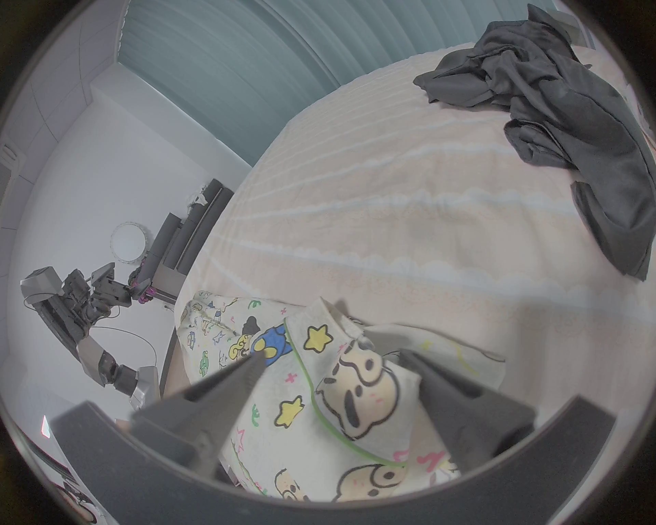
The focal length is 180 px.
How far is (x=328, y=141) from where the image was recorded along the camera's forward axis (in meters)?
0.383

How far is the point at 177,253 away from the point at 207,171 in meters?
1.064

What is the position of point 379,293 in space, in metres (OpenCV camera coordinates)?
(0.043, 0.026, 0.145)

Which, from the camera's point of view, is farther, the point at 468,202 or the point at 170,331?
the point at 170,331

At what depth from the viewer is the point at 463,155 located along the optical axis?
146 millimetres

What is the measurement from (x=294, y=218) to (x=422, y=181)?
0.203 m

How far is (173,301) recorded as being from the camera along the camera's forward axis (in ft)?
5.739

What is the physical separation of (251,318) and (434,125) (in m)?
0.361

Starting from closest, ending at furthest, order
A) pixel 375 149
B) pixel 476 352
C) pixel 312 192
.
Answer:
pixel 476 352 < pixel 375 149 < pixel 312 192

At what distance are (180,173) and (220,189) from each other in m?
0.556

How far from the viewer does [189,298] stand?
51.5cm

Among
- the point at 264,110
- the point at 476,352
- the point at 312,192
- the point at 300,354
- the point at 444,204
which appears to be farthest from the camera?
the point at 264,110

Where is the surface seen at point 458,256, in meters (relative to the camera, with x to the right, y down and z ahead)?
(0.100, -0.005, 0.116)

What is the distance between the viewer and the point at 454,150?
155 millimetres

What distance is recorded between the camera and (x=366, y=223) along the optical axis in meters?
0.189

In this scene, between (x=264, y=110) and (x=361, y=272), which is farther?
(x=264, y=110)

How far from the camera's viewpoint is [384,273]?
15.0cm

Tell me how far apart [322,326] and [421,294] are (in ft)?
0.263

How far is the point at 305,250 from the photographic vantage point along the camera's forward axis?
0.232 m

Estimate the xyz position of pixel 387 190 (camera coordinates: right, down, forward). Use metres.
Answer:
(0.070, -0.084, 0.192)

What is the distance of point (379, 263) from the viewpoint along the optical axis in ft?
0.516

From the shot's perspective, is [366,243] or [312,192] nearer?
[366,243]

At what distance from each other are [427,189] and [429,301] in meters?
0.114
